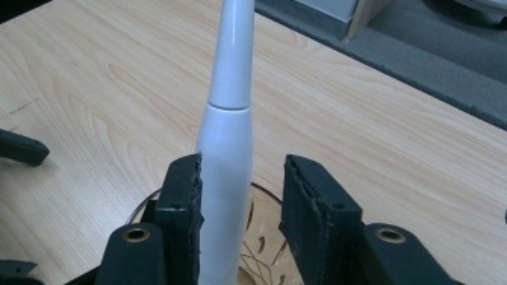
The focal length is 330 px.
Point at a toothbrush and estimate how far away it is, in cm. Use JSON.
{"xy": [224, 141], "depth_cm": 9.5}
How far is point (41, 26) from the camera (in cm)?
38.7
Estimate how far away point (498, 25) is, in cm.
140.6
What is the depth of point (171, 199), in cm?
7.7
